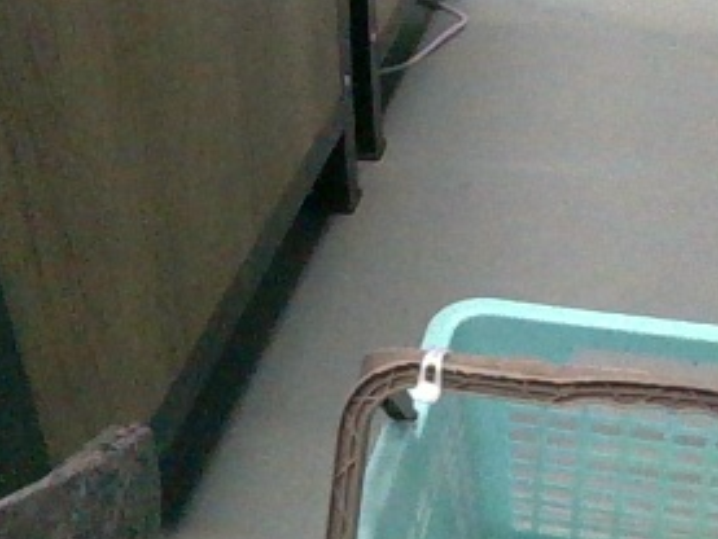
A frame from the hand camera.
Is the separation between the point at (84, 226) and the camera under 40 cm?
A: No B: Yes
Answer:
A
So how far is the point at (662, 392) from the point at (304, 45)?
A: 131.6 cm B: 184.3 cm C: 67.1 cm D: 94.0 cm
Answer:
C
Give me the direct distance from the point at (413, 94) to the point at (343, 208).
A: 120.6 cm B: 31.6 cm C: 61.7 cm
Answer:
B
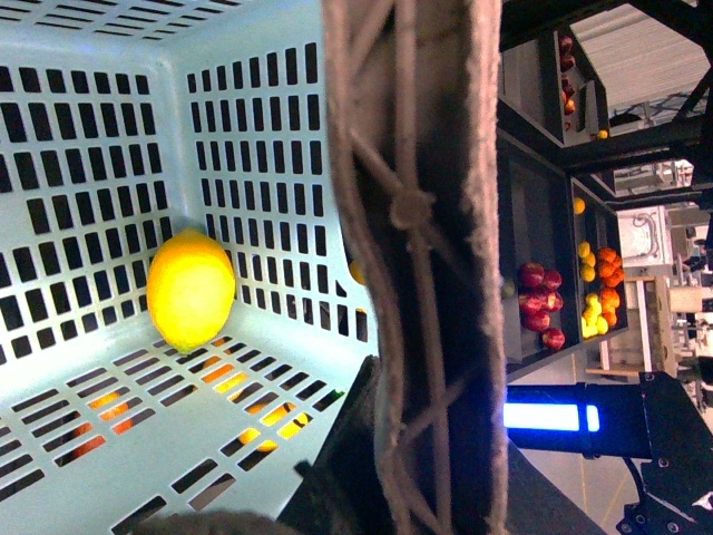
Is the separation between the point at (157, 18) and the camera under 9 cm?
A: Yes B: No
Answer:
B
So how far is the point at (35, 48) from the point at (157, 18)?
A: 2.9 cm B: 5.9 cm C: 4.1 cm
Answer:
B
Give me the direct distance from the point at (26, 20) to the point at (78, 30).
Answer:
2.6 cm
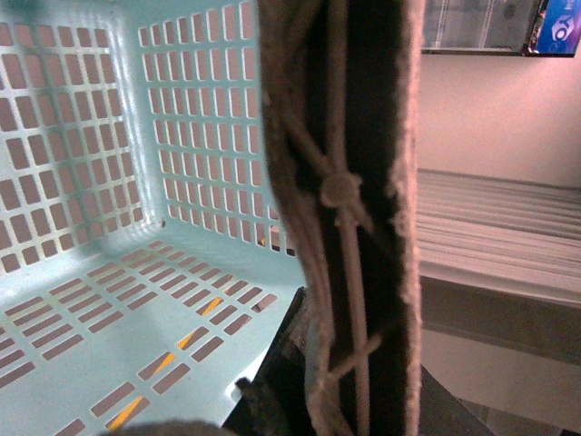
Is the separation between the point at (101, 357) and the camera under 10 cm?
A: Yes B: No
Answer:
B
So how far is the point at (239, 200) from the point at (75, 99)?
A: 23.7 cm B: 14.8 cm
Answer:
B
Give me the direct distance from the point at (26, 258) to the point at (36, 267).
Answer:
1.1 cm
